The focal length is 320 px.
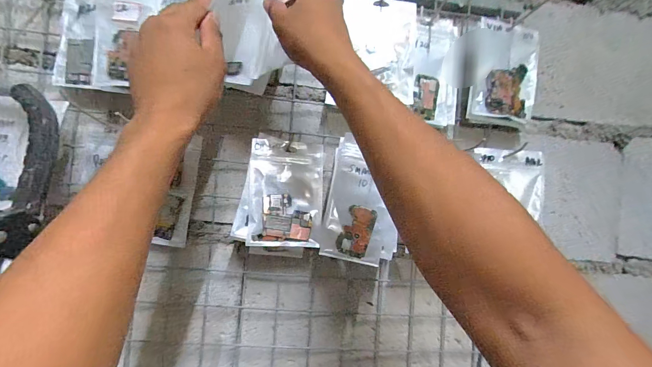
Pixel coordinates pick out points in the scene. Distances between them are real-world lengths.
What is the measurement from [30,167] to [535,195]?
653 millimetres

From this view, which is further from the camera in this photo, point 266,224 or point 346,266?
point 346,266

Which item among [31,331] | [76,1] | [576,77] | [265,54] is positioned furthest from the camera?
[576,77]

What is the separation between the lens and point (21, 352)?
0.16 metres

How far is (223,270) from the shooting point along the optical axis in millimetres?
500

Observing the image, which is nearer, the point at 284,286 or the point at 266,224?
the point at 266,224

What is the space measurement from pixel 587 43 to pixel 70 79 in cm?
81.7

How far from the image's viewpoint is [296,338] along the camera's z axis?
19.98 inches

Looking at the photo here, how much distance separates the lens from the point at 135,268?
215 mm

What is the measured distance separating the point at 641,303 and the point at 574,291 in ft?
1.93

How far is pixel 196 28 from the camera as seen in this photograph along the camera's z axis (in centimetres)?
30.5

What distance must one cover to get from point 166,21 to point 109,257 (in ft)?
0.65

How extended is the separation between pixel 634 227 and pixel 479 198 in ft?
1.74

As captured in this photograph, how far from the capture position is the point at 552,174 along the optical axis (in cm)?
54.7

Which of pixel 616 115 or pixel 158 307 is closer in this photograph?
pixel 158 307

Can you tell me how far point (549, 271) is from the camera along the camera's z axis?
183 millimetres

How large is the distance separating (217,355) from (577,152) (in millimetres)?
682

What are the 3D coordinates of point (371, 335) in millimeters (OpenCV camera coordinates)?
(75, 249, 518)

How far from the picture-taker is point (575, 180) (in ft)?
1.75

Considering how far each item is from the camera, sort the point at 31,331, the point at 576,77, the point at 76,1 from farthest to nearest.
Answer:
the point at 576,77 > the point at 76,1 > the point at 31,331

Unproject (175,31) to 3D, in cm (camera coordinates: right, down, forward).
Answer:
(-12.9, -13.0, 27.3)

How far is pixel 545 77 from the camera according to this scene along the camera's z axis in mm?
543

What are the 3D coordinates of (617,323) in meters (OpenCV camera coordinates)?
(0.160, 0.077, 0.173)
